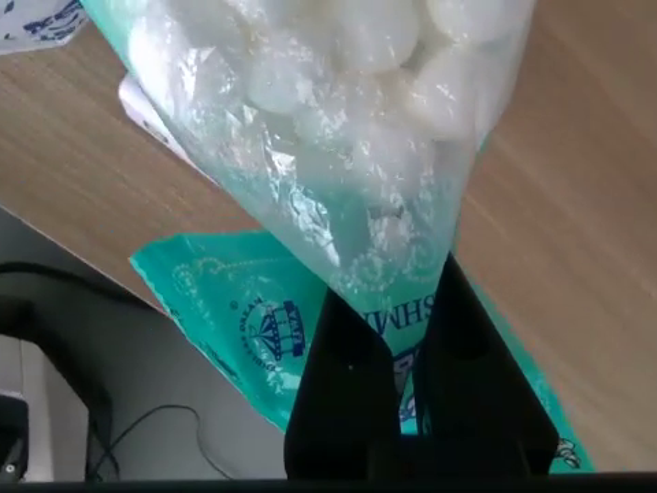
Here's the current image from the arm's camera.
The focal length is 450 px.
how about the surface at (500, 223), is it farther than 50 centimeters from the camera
Nope.
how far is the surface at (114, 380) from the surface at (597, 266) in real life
92.4 centimeters.
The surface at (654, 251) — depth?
43.5 centimeters.
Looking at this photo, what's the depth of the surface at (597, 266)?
41.7 centimeters.
